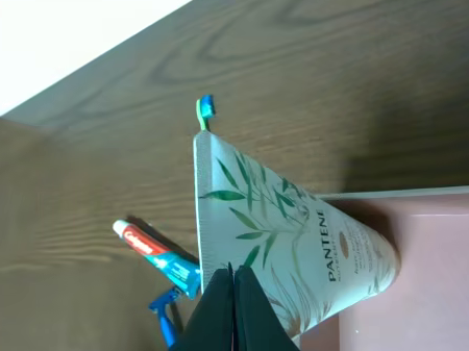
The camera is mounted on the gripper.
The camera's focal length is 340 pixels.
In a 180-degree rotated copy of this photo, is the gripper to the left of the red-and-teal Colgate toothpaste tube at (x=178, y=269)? yes
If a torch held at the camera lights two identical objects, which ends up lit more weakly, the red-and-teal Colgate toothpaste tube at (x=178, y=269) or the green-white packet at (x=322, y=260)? the red-and-teal Colgate toothpaste tube
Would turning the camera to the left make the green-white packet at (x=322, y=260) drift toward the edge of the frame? yes
